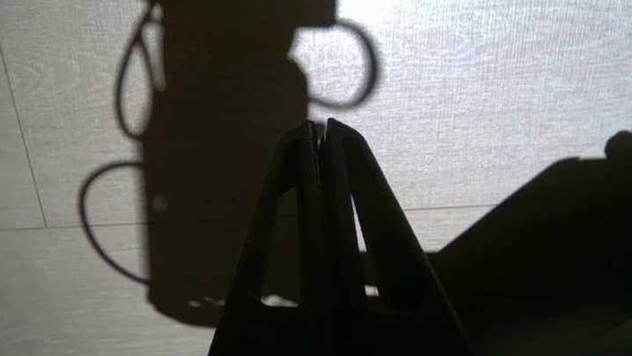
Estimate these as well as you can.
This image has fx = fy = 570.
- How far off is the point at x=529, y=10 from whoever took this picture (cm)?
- ~42 cm
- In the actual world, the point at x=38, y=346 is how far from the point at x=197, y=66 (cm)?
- ~32 cm
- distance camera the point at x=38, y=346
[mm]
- ~533 mm
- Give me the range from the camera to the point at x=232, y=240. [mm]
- ~490 mm
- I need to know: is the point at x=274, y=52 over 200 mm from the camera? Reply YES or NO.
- YES
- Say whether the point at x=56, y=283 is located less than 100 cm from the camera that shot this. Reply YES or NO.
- YES
